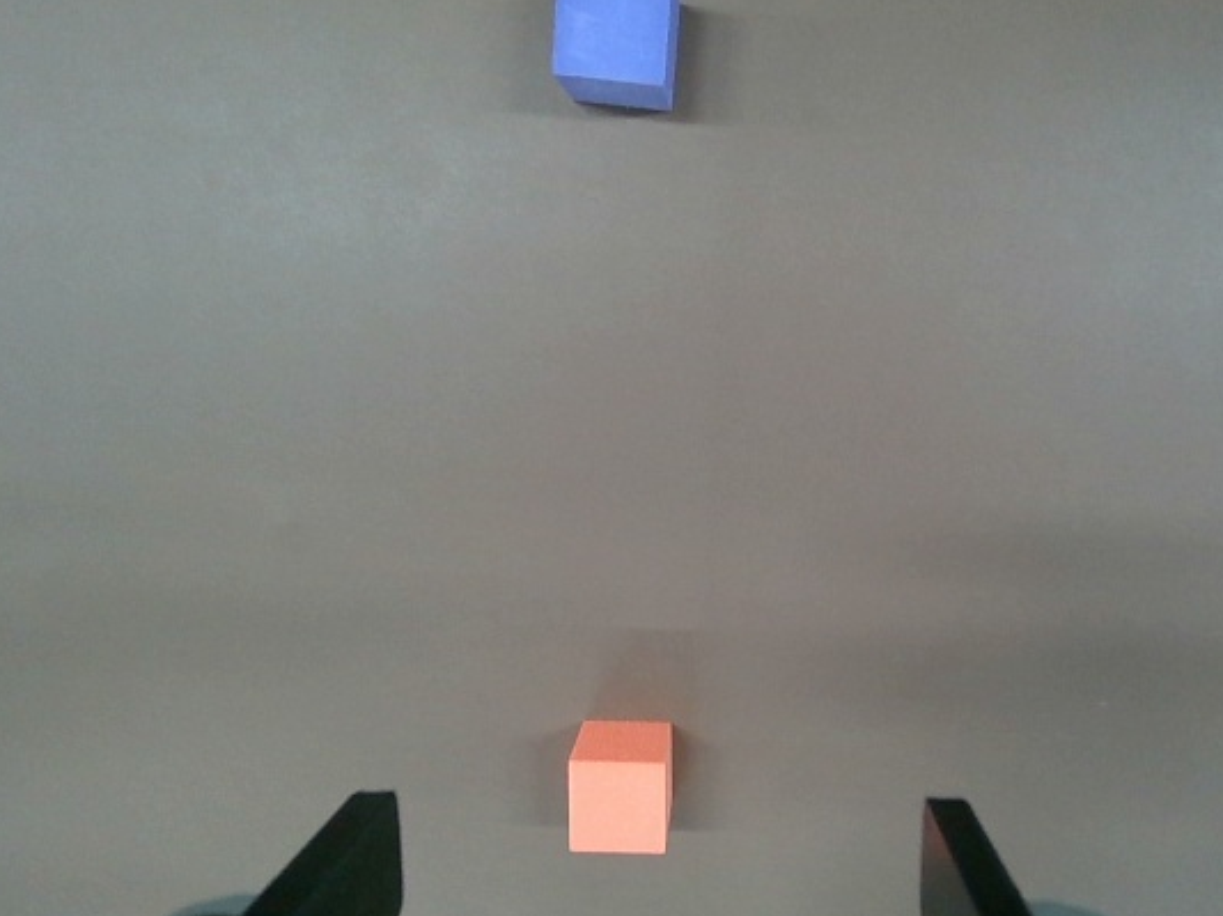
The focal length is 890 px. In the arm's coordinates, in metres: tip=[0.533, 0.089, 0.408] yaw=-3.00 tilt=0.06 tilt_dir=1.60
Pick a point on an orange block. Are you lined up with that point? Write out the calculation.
Orange block: pixel (622, 756)
Where the gripper would land: (709, 477)
Offset right in the picture ≈ -0.056 m
Offset up in the picture ≈ -0.167 m
Picture right, in the arm's axes = (cos(yaw), sin(yaw)) = (cos(-3.00), sin(-3.00)) = (-0.990, -0.141)
Picture up, in the arm's axes = (-sin(yaw), cos(yaw)) = (0.141, -0.990)
Move = offset right × picture right + offset up × picture up = -0.056 × (-0.990, -0.141) + (-0.167) × (0.141, -0.990) = (0.032, 0.173) m
New position = tip + move = (0.533, 0.089) + (0.032, 0.173) = (0.565, 0.262) m
Length of the move = √(0.032² + 0.173²) = 0.176 m
Lined up (within 0.02 m)? 0.176 ≥ 0.02, so no
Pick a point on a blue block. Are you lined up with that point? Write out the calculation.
Blue block: pixel (618, 8)
Where the gripper would land: (709, 477)
Offset right in the picture ≈ -0.043 m
Offset up in the picture ≈ 0.258 m
Picture right, in the arm's axes = (cos(yaw), sin(yaw)) = (cos(-3.00), sin(-3.00)) = (-0.990, -0.141)
Picture up, in the arm's axes = (-sin(yaw), cos(yaw)) = (0.141, -0.990)
Move = offset right × picture right + offset up × picture up = -0.043 × (-0.990, -0.141) + 0.258 × (0.141, -0.990) = (0.079, -0.249) m
New position = tip + move = (0.533, 0.089) + (0.079, -0.249) = (0.612, -0.160) m
Length of the move = √(0.079² + (-0.249)²) = 0.261 m
Lined up (within 0.02 m)? 0.261 ≥ 0.02, so no
